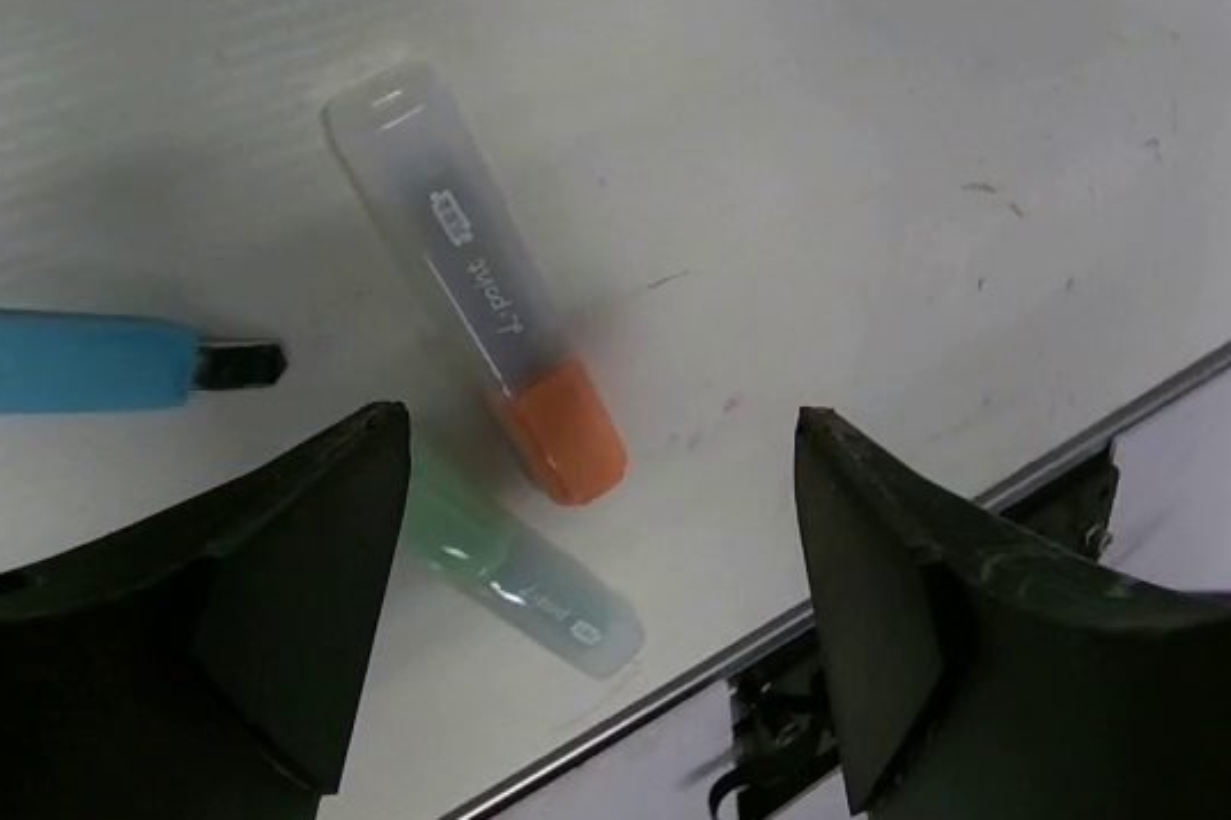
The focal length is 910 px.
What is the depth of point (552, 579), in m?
0.244
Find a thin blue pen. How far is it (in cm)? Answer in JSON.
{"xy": [63, 361], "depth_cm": 16.0}
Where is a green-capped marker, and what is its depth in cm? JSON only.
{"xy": [529, 584], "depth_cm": 23.6}
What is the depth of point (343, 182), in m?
0.178
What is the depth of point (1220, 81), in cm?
31.8
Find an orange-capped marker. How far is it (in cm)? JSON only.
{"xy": [476, 279], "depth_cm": 19.3}
